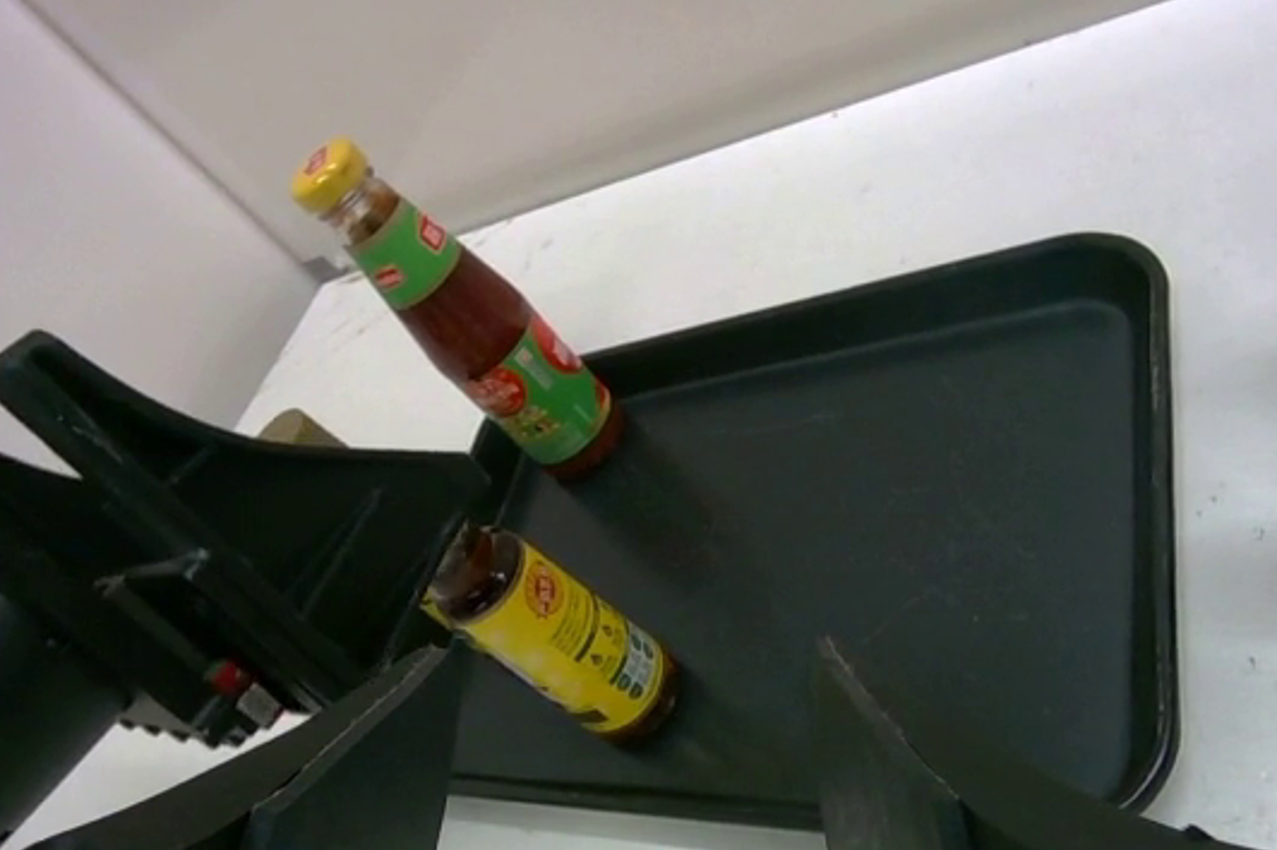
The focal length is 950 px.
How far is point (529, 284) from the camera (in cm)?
63.7
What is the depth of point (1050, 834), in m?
0.074
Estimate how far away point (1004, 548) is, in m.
0.335
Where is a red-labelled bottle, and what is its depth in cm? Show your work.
Position in the image: (474, 322)
Edge pixels: (309, 161), (604, 457)
Size in pixels = √((604 − 309)² + (457 − 161)²) = 418 px
Real size ≈ 18.8 cm
Depth = focal length × real size / size in pixels = 950 × 18.8 / 418 = 42.7 cm
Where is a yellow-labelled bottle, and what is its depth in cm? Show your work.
Position in the image: (500, 591)
Edge pixels: (524, 679), (588, 592)
Size in pixels = √((588 − 524)² + (679 − 592)²) = 108 px
Real size ≈ 3.8 cm
Depth = focal length × real size / size in pixels = 950 × 3.8 / 108 = 33.4 cm
